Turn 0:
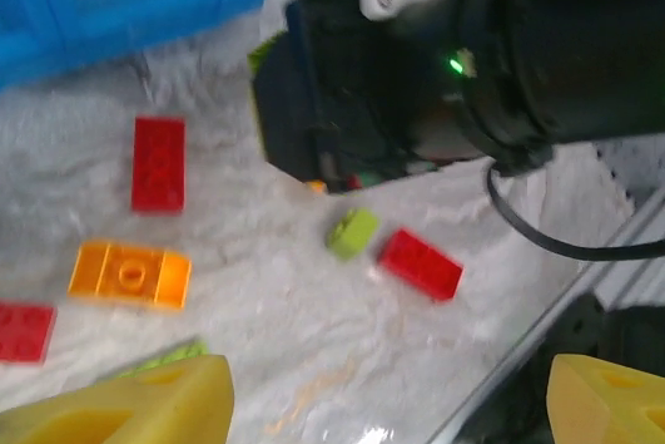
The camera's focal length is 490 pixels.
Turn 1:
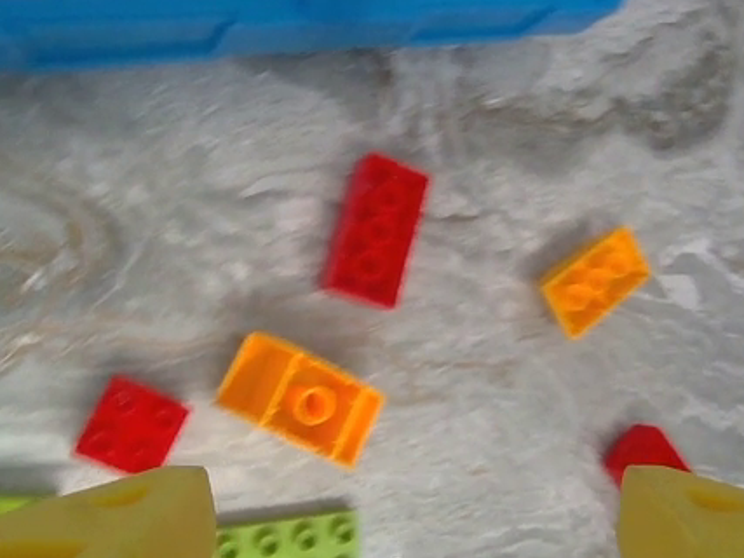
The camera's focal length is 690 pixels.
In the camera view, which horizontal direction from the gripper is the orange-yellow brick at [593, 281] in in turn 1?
right
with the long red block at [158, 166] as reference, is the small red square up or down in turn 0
down
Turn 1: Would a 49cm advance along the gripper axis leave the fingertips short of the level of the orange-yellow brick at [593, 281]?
no
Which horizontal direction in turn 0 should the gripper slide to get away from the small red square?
right
